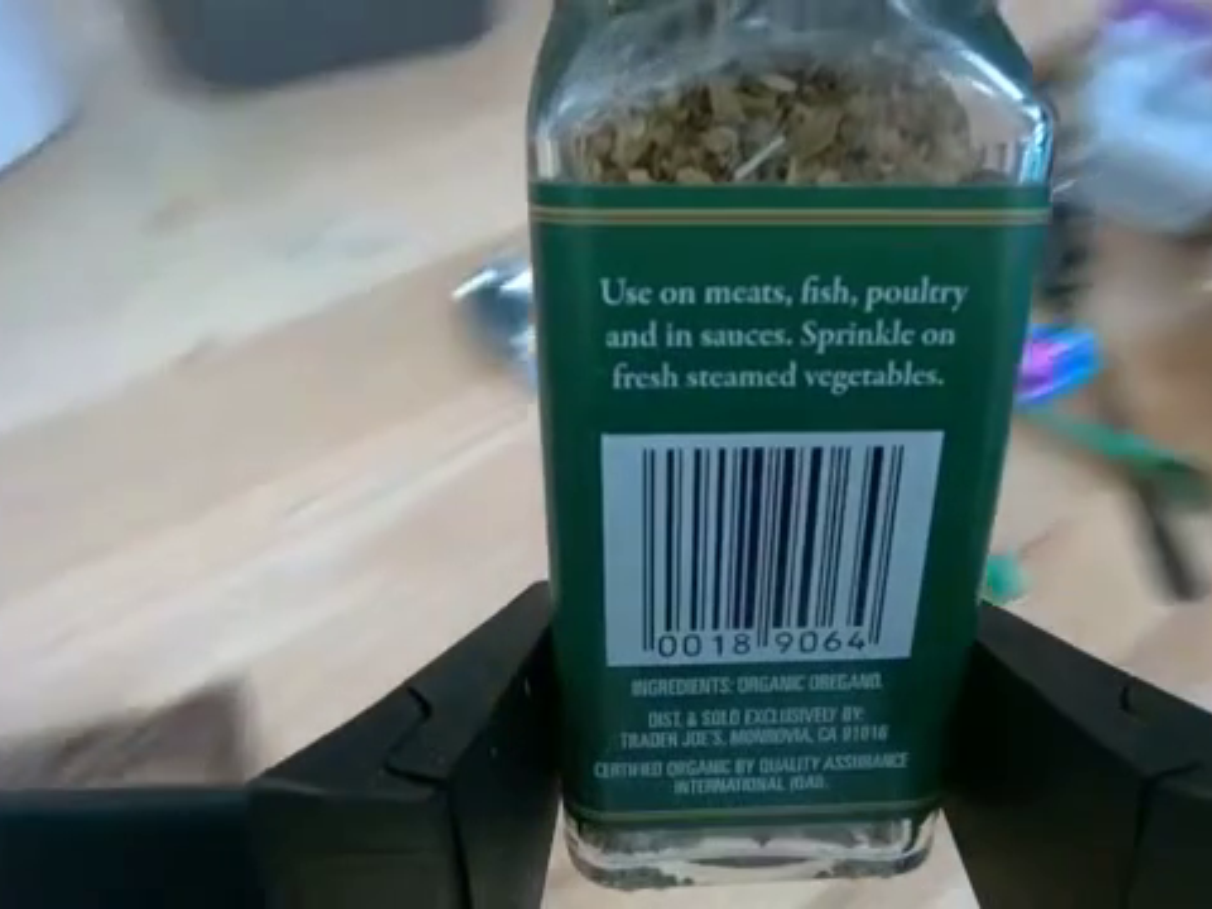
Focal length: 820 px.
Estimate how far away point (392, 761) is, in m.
0.061
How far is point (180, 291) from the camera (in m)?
0.261
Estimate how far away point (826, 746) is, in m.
0.081
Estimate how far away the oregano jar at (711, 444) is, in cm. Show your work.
Actual span ≈ 4.0 cm
Edge pixels: (541, 444), (1003, 444)
Span in the image = 1003 − 541 = 462 px
Distance from the camera = focal length × actual span ÷ span in the image = 820 × 4.0 ÷ 462 = 7.1 cm
